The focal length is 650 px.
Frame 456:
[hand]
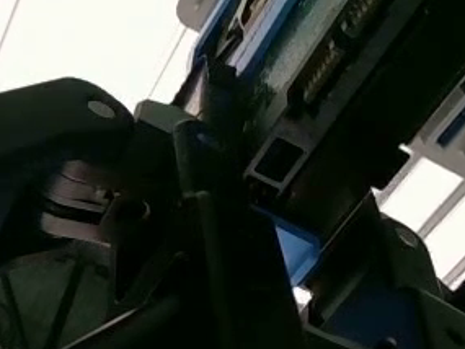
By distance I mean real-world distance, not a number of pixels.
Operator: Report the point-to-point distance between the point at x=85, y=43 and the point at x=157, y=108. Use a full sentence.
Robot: distance from the point at x=85, y=43 to the point at x=157, y=108 is roughly 257 millimetres
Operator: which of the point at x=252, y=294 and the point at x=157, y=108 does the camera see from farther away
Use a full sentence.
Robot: In terms of distance to the camera, between the point at x=252, y=294 and the point at x=157, y=108 the larger belongs to the point at x=157, y=108.
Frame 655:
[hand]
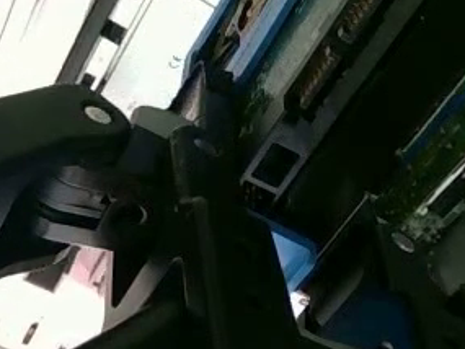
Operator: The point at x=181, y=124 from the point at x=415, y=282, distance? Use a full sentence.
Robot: A straight line from the point at x=181, y=124 to the point at x=415, y=282 would be 52 millimetres long.
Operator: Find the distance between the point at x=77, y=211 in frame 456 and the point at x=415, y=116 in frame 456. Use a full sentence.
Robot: In the real scene, the point at x=77, y=211 in frame 456 and the point at x=415, y=116 in frame 456 are separated by 58 millimetres, point to point.
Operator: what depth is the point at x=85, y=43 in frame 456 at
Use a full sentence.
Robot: Along the camera's viewing axis, the point at x=85, y=43 in frame 456 is 363 millimetres out.
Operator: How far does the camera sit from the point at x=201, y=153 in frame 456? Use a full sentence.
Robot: The distance from the camera to the point at x=201, y=153 in frame 456 comes out to 110 millimetres.
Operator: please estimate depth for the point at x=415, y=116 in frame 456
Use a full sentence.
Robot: Looking through the camera, the point at x=415, y=116 in frame 456 is about 107 millimetres away.
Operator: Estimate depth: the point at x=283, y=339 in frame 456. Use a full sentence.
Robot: Looking through the camera, the point at x=283, y=339 in frame 456 is about 78 millimetres away.
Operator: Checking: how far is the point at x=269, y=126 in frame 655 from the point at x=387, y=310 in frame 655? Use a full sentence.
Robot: The point at x=387, y=310 in frame 655 lies at a distance from the point at x=269, y=126 in frame 655 of about 39 millimetres.
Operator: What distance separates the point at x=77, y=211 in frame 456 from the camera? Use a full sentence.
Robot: From where the picture was taken, the point at x=77, y=211 in frame 456 is about 107 millimetres away.
